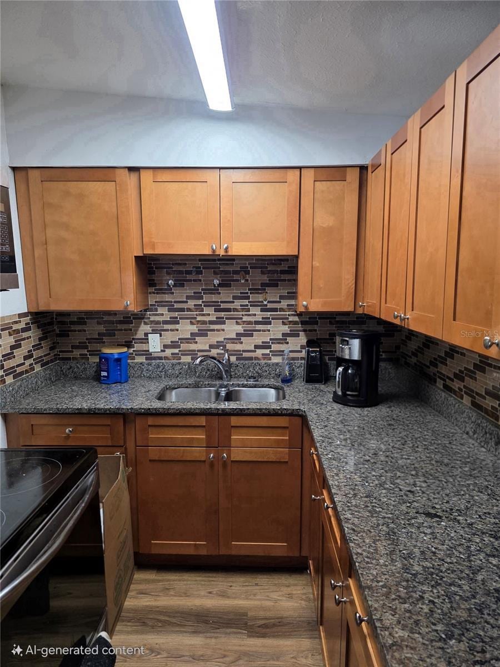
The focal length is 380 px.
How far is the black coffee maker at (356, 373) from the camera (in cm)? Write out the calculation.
Opposite edges: (358, 330), (355, 407)
Real span ≈ 38.6 cm
Span in the image = √((358 - 355)² + (407 - 330)²) = 77 px
Depth = focal length · real span / span in the image = 380 · 38.6 / 77 = 190.5 cm
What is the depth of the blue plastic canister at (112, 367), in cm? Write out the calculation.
Opposite edges: (113, 346), (113, 384)
Real span ≈ 23.2 cm
Span in the image = 384 - 346 = 38 px
Depth = focal length · real span / span in the image = 380 · 23.2 / 38 = 232.0 cm
